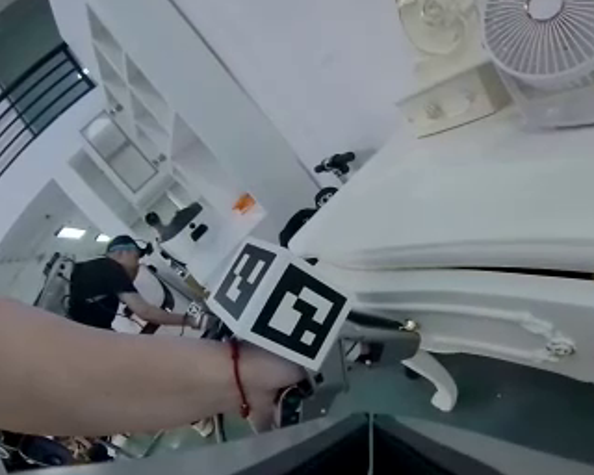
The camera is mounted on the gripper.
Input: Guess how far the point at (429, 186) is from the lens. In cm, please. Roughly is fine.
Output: It's 31 centimeters away.
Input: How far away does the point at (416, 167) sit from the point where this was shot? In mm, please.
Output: 389 millimeters from the camera.
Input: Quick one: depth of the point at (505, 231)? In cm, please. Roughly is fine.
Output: The depth is 17 centimeters.
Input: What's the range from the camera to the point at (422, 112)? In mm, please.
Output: Close to 432 millimeters.
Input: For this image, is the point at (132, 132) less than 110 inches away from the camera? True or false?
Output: true
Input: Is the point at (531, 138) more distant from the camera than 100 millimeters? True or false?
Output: true
